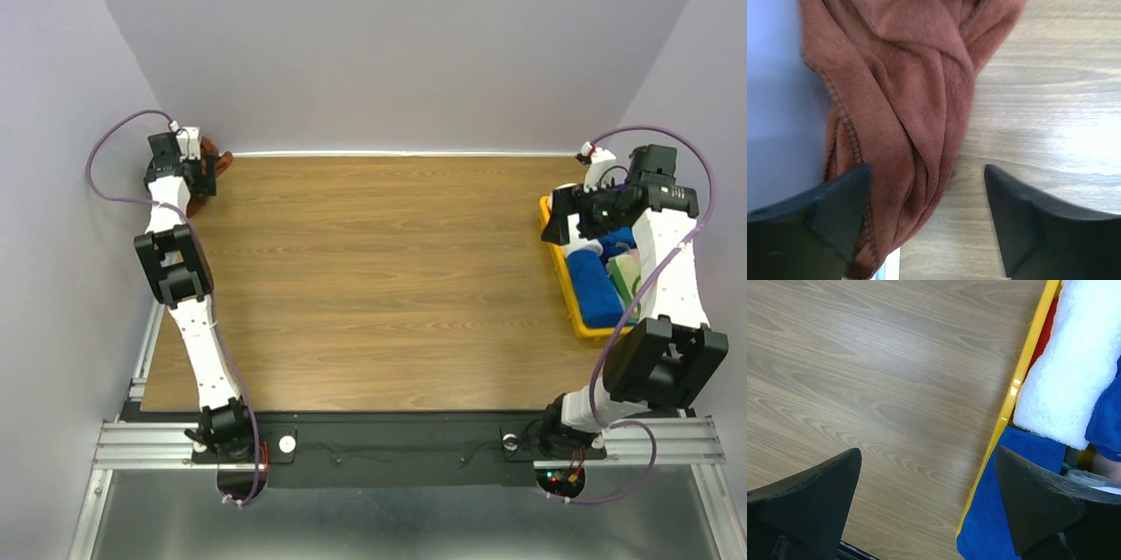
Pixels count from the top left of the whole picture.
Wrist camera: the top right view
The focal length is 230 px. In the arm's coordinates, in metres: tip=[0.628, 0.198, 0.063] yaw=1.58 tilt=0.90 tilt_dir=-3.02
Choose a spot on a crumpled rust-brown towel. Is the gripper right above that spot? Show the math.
Crumpled rust-brown towel: at (905, 87)
Where the gripper would land: (927, 167)
Gap right in the picture ≈ -0.013 m
Gap up in the picture ≈ 0.052 m
Picture right, in the arm's axes = (cos(yaw), sin(yaw)) = (cos(1.58), sin(1.58)) = (-0.009, 1.000)
Picture up, in the arm's axes = (-sin(yaw), cos(yaw)) = (-1.000, -0.009)
Move = gap right × picture right + gap up × picture up = -0.013 × (-0.009, 1.000) + 0.052 × (-1.000, -0.009) = (-0.052, -0.013) m
Goal = tip + move = (0.628, 0.198) + (-0.052, -0.013) = (0.576, 0.185) m
Length of the move = √((-0.052)² + (-0.013)²) = 0.054 m
Lined up (within 0.02 m)? 0.054 ≥ 0.02, so no
